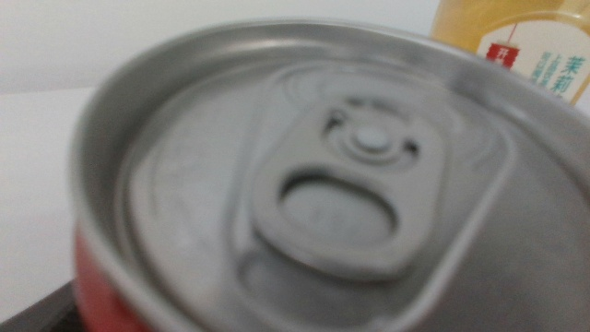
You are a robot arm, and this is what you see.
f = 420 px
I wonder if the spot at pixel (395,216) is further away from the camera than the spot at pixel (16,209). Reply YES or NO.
NO
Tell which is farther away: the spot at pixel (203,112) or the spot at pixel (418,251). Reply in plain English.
The farther one is the spot at pixel (203,112).
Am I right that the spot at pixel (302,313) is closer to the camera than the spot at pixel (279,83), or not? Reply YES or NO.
YES
